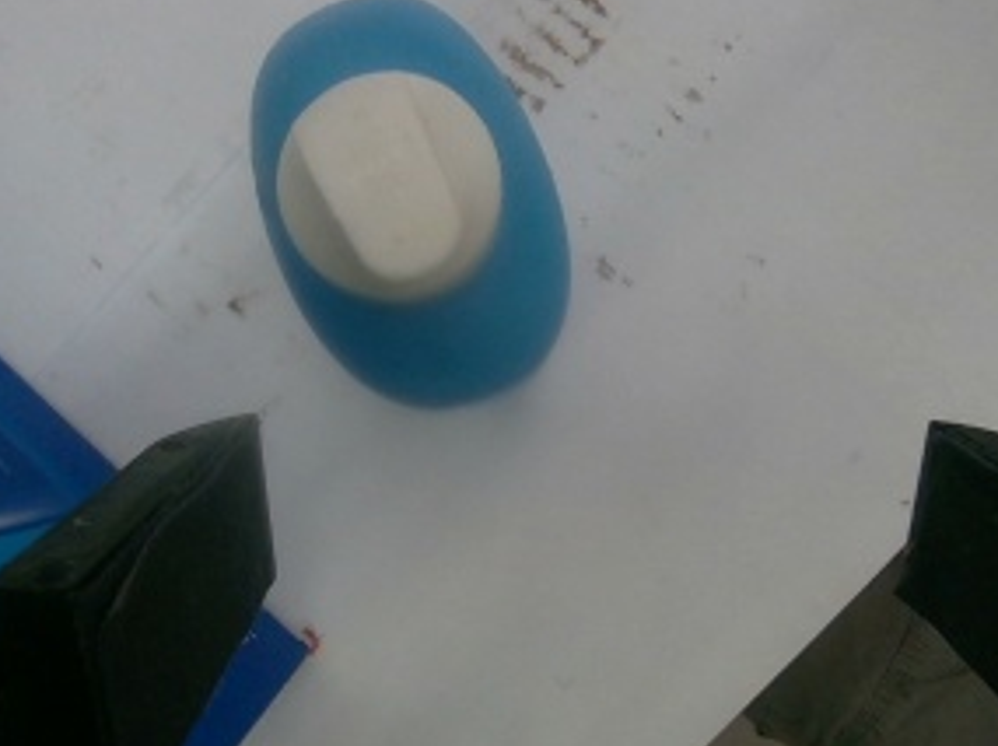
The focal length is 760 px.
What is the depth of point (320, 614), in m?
0.303
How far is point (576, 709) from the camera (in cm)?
30.5
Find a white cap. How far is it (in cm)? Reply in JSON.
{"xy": [390, 169], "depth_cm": 10.0}
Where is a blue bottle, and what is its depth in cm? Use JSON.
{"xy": [411, 215], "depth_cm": 10.0}
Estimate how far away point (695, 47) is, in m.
0.293
